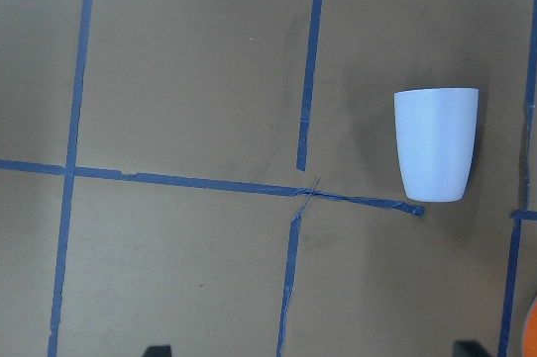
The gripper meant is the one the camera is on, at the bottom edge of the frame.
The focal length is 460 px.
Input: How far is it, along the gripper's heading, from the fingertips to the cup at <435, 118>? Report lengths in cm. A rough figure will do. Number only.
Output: 28
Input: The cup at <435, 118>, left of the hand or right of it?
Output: right
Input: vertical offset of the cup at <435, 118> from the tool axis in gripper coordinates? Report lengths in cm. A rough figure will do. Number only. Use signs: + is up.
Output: 9
